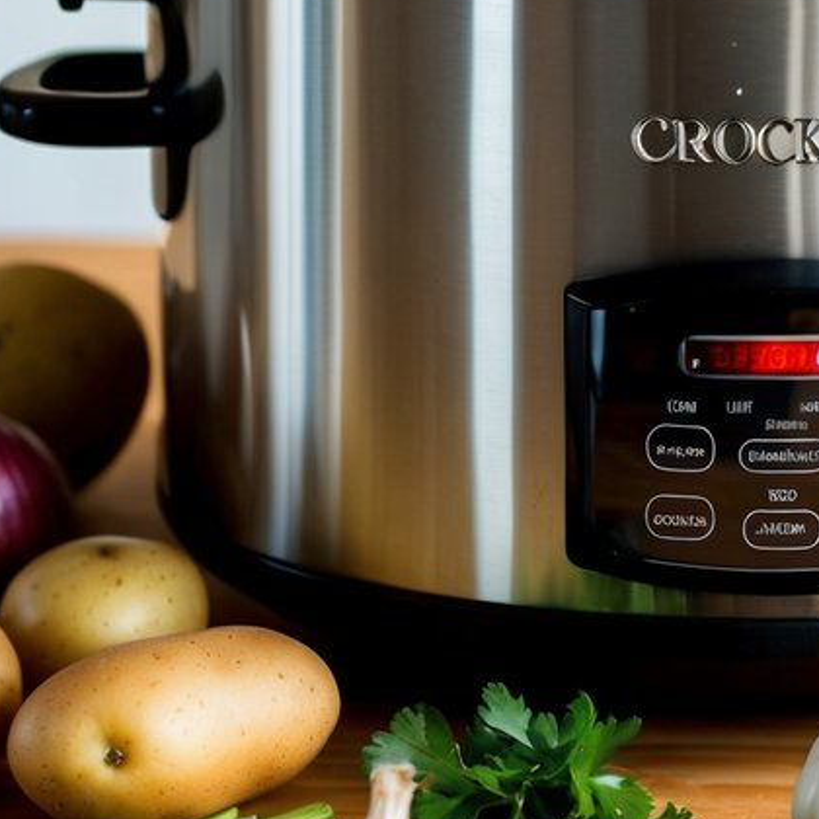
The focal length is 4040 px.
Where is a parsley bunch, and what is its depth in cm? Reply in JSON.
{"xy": [539, 802], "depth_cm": 99.6}
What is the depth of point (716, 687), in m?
1.063
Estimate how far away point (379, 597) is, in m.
1.079
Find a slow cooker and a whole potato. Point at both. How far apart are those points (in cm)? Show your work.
Slow cooker: pixel (755, 182), depth ≈ 103.7 cm
Whole potato: pixel (172, 728), depth ≈ 100.3 cm
Difference across the image ≈ 19.7 cm
Depth difference = 103.7 - 100.3 = 3.4 cm
Total distance = √(difference across the image² + depth difference²) = √(19.7² + 3.4²) = 20.0 cm
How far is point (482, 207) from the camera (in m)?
1.052
